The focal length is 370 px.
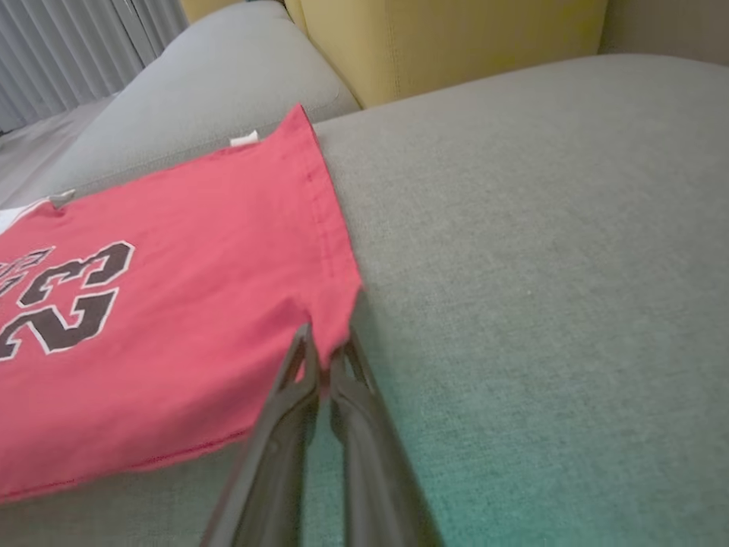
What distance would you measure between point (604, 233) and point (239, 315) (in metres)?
0.175

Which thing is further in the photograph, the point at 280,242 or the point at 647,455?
the point at 280,242

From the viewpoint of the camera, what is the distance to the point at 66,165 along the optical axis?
56.9cm

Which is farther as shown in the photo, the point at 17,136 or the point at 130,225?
the point at 17,136

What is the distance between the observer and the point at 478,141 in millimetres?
274

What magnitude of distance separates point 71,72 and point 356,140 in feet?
13.010

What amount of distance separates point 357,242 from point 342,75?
593 millimetres

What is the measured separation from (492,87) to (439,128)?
0.107 meters

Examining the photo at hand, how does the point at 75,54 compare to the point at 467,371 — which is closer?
the point at 467,371

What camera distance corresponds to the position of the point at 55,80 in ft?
9.734

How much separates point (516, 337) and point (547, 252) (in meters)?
0.052

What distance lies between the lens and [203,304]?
17.8cm

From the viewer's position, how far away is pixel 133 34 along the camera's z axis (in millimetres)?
2960

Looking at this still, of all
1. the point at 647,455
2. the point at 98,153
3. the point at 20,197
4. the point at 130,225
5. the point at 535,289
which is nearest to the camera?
the point at 647,455

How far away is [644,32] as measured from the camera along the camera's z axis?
0.495 m

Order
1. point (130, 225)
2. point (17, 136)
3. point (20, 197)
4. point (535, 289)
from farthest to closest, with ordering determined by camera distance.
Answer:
point (17, 136), point (20, 197), point (130, 225), point (535, 289)

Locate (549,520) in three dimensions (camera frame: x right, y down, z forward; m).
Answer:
(0.055, 0.073, 0.110)

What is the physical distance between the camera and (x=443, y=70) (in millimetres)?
512

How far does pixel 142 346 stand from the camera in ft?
0.532

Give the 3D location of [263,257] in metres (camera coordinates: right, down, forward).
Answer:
(-0.055, -0.008, 0.200)

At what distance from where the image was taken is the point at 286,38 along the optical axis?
962 mm

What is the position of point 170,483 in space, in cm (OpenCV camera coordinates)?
(-7.1, 7.7, 12.4)
